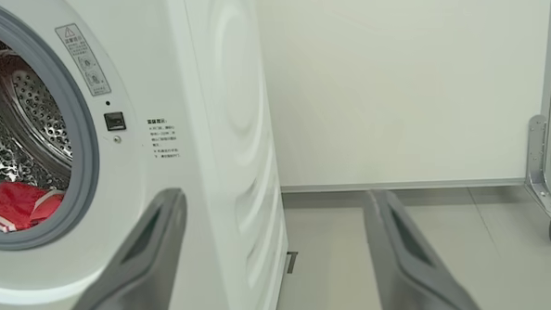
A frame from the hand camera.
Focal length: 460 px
**Question:** Which of pixel (294, 186) and pixel (420, 55) is at the front, depth-wise?
**Answer:** pixel (420, 55)

**Question:** What is the true 3D distance from pixel (294, 186) to pixel (211, 37)?
**Answer:** 645 millimeters

**Question:** Given pixel (310, 299) and pixel (211, 37), return the one closer to the camera.
**Answer:** pixel (211, 37)

**Question:** Could you estimate how far pixel (286, 48) is from the camera?
**Answer:** 1024 millimeters

**Question:** Quick one: depth of pixel (374, 158)?
**Answer:** 1104 millimeters

